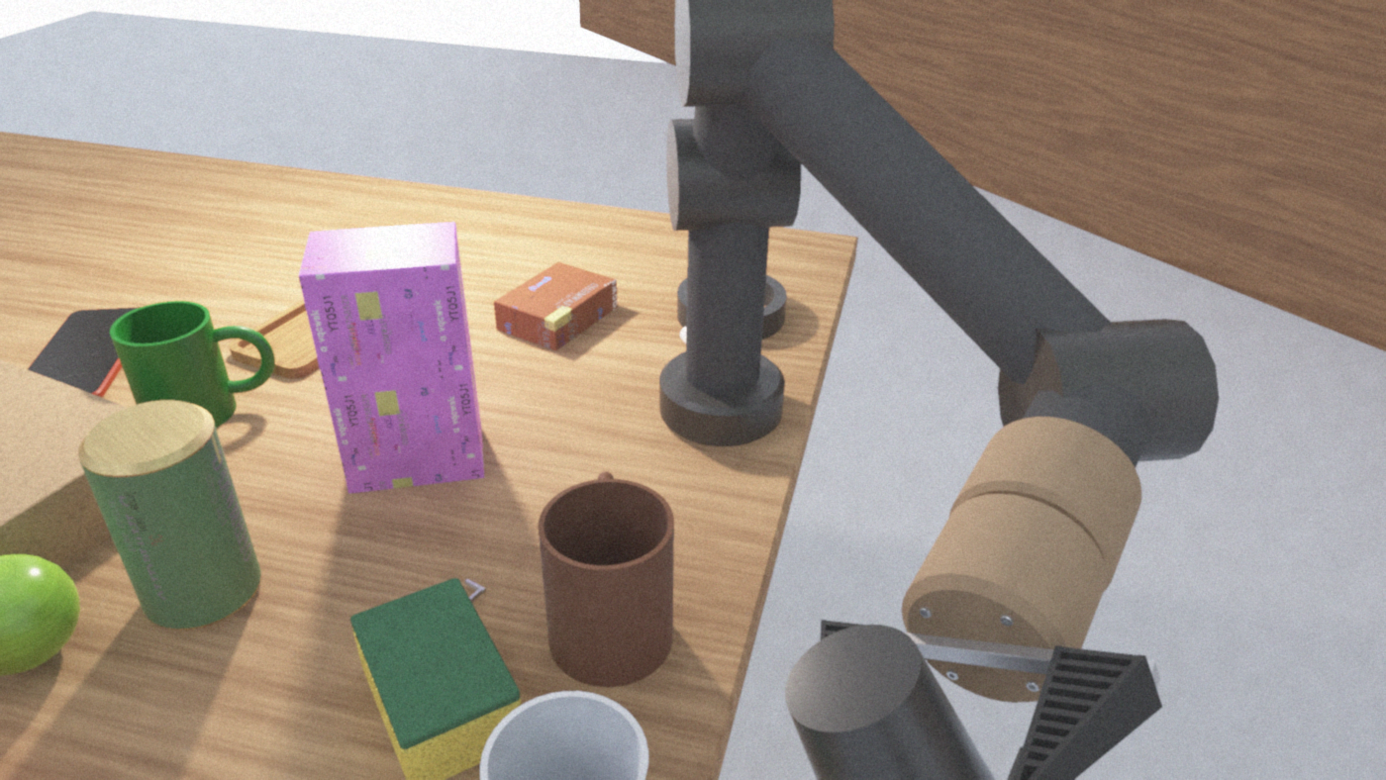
Give me the range from the camera to the mug seen at (608, 602). I need it in mm.
Answer: 501
Give me the range from the camera to the point at (1096, 768). I need it in mm.
Answer: 1569
Give me the range from the camera to the point at (775, 270). I need it in mm.
Answer: 960
Give me the range from the camera to the can seen at (172, 512). I need it in mm.
Answer: 518
Give me the range from the camera to the sponge seen at (435, 678). I need it in mm.
Answer: 490
Give me the range from the camera to the box seen at (395, 353). I need it in mm.
Answer: 616
How distant is the mug seen at (608, 602) from the sponge seen at (435, 678) in mm?
Answer: 94
From where this photo was taken, how far away is the point at (1225, 559) in mm?
Answer: 1977
